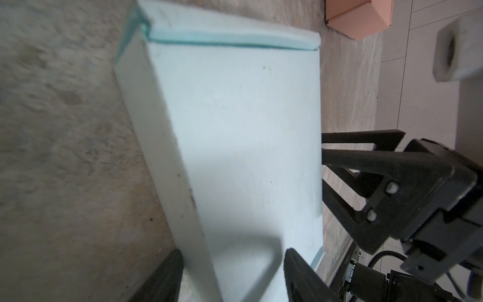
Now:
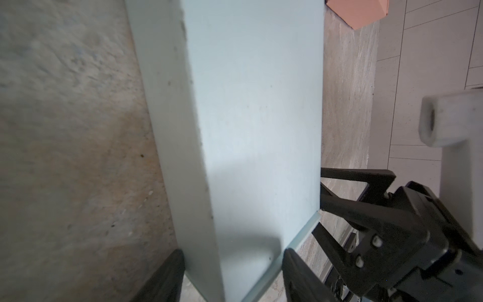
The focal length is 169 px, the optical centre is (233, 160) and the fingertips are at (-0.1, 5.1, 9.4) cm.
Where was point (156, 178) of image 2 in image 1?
[164, 236]
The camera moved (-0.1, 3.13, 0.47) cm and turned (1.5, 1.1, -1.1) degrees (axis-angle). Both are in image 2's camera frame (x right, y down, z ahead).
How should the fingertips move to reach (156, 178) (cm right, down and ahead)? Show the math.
In image 1: (164, 236)
Lens distortion: small
Corrected for the turn = (164, 236) rotated by (-1.5, -1.1, 1.1) degrees = (158, 241)
Parallax in y = 241 - 178 = 63 px
Pixels from centre = 241 - 160 = 81 px
Depth = (focal length · move down - pixels from centre · move ahead) / parallax = (169 · 3.13 - 81 · 0.47) / 63 = (528.97 - 38.07) / 63 = 490.9 / 63 = 7.8 cm
Right of the camera = (x - centre x) · depth / focal length = (156 - 233) · 7.8 / 169 = -3.6 cm
Down from the camera = (y - centre y) · depth / focal length = (178 - 160) · 7.8 / 169 = 0.8 cm
From the fingertips = (right, down, depth) - fingertips = (-3.6, 0.8, 7.8) - (-0.1, 5.1, 9.4) = (-3.5, -4.3, -1.6) cm
Would closing now pinch that exact spot? no
